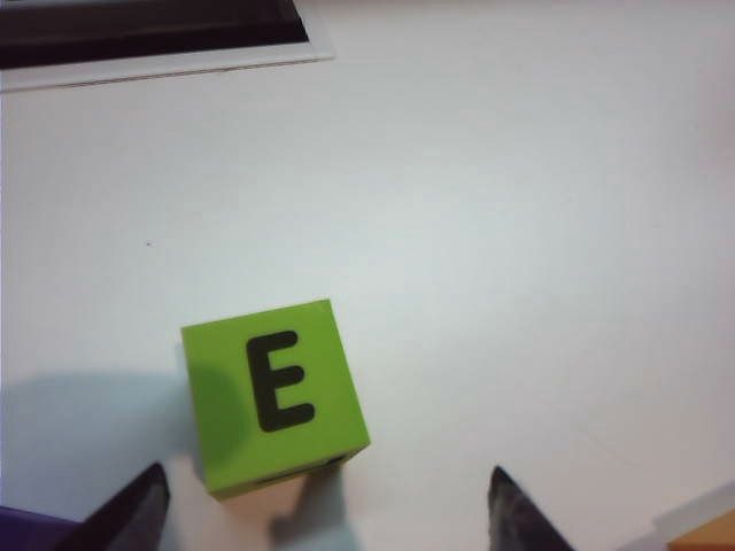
Q1. Could you estimate how far the green block at [277, 406] is from the camera? [millimeters] Number only.
A1. 161

Q2. Please report the left/right offset of the green block at [277, 406] from the gripper. [millimeters] Number only. Count right as positive.
A2. -22

